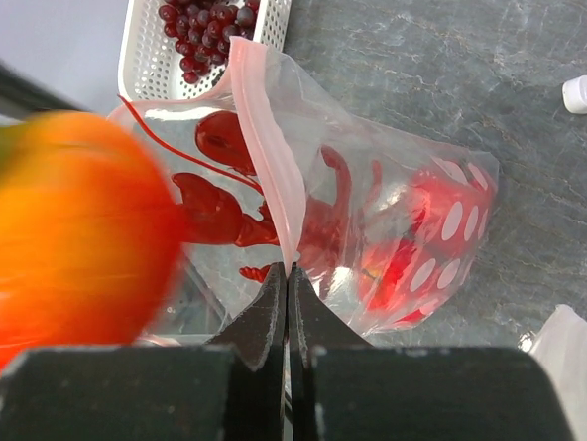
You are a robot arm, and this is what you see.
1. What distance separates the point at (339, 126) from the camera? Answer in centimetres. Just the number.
18.5
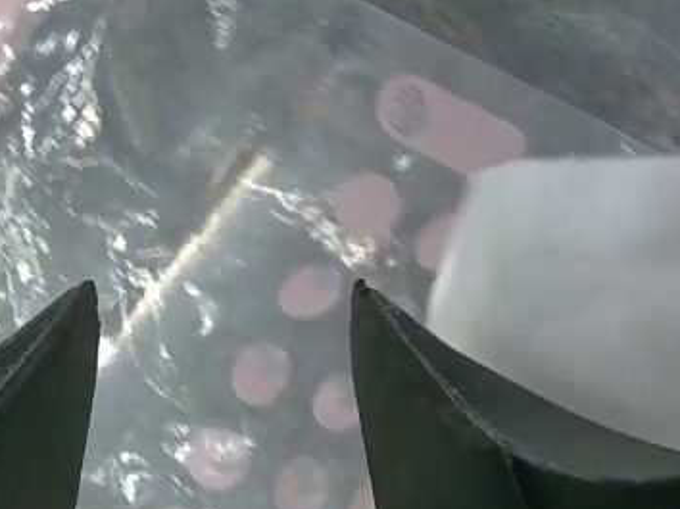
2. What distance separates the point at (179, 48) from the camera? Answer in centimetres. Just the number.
41.7
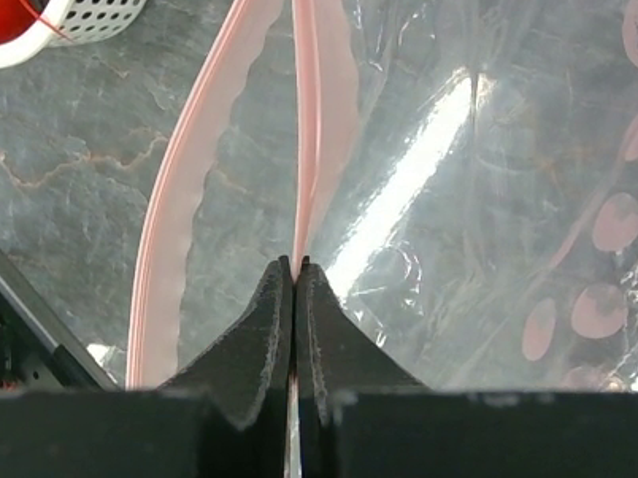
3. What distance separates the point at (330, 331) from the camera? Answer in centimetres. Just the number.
10.1
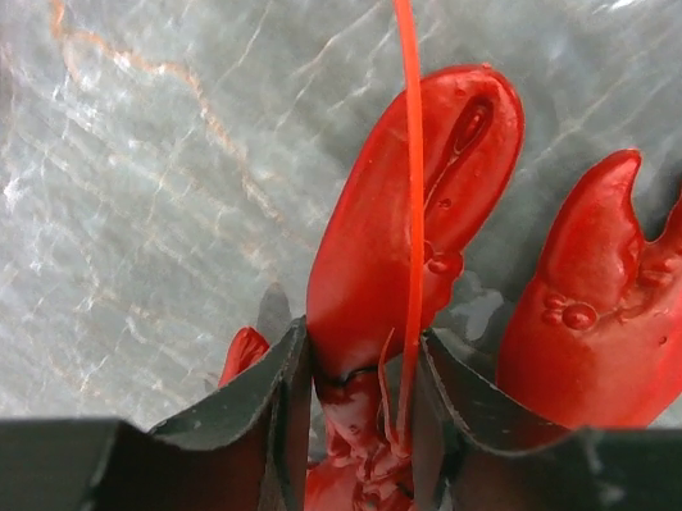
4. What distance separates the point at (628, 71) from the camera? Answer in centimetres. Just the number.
10.1
